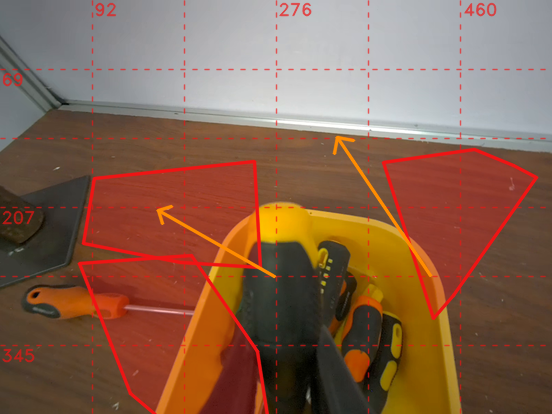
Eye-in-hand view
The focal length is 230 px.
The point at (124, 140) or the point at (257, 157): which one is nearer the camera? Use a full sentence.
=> Comparing the point at (124, 140) with the point at (257, 157), the nearer to the camera is the point at (257, 157).
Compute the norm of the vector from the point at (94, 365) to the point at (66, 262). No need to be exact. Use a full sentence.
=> The segment joining the point at (94, 365) and the point at (66, 262) has a length of 0.13 meters.
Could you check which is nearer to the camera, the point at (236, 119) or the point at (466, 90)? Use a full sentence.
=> Between the point at (466, 90) and the point at (236, 119), the nearer to the camera turns out to be the point at (466, 90).
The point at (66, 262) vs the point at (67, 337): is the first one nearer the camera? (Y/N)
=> N
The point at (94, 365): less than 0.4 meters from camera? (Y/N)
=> Y
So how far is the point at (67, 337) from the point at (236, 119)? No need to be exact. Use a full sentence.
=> Between the point at (67, 337) and the point at (236, 119), the distance is 0.35 meters.
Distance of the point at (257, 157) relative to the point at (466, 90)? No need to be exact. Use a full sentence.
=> In the real scene, the point at (466, 90) and the point at (257, 157) are separated by 0.28 meters, point to point.
